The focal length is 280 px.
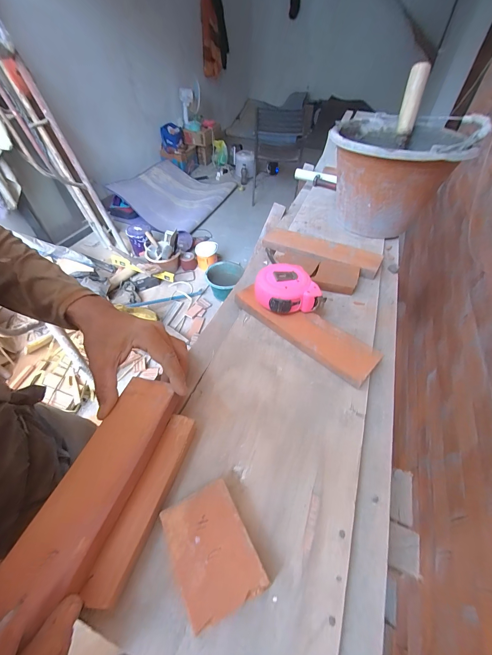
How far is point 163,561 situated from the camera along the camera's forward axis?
0.236 meters

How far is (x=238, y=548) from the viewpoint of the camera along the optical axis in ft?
0.745

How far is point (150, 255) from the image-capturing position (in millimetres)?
2026

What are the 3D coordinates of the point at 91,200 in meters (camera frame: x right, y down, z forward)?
(-1.126, -0.929, 2.009)

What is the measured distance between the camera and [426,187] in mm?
511

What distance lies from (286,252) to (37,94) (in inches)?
76.68

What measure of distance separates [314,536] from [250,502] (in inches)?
2.48

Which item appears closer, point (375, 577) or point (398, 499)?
point (375, 577)

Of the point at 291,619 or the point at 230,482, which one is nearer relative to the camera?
the point at 291,619

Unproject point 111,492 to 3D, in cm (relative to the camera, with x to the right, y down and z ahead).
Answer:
(-11.5, 14.1, 23.5)

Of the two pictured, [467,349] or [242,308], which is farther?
[467,349]

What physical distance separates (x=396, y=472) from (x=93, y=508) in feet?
1.085

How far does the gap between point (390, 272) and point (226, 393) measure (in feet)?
1.292

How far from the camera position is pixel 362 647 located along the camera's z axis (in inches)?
8.04

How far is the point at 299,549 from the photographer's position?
23.9 centimetres

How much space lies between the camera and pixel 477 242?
832mm

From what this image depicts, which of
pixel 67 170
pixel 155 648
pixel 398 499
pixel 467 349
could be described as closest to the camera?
pixel 155 648

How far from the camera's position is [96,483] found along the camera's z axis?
24.3 centimetres

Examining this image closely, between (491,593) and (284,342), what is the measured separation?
1.766 feet

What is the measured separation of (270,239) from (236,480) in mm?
432

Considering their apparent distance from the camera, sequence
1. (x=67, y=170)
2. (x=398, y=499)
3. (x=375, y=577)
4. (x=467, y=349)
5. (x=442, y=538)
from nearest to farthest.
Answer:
(x=375, y=577), (x=398, y=499), (x=442, y=538), (x=467, y=349), (x=67, y=170)

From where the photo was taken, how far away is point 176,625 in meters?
0.211

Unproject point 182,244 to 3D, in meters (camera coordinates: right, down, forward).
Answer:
(-0.508, -0.664, 2.214)
